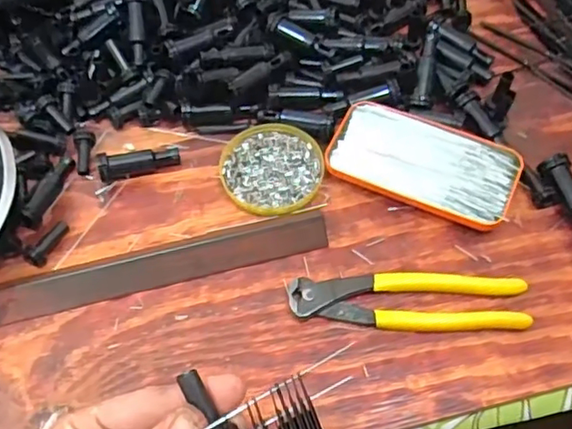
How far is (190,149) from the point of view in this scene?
1.632 feet

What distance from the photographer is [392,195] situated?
459mm

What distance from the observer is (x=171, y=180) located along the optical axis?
0.481 meters

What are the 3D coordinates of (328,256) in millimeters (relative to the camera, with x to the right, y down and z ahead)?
(32, 32, 440)

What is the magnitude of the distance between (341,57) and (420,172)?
0.473ft

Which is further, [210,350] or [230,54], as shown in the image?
[230,54]

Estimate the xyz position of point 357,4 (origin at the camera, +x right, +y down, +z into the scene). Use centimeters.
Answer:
(6.9, -20.1, 56.1)

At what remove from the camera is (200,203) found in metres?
0.467

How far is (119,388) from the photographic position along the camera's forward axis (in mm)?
392

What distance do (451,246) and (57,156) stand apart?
33.2 centimetres

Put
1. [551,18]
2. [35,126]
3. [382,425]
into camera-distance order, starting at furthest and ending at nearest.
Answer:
[551,18] > [35,126] > [382,425]

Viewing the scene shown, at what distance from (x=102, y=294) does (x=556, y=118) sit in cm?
40.2

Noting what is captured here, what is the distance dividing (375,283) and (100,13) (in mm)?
344

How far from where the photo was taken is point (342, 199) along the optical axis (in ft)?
1.543

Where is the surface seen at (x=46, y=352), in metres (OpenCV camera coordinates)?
(-0.170, 0.098, 0.406)

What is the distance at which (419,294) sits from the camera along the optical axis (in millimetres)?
427

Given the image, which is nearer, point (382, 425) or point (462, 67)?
point (382, 425)

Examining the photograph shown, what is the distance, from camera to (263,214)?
1.508 feet

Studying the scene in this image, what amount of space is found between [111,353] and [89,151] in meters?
0.180

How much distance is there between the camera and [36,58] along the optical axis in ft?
1.786

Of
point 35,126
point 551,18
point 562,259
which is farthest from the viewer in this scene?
point 551,18

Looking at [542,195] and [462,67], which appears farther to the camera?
[462,67]

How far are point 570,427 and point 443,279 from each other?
811mm
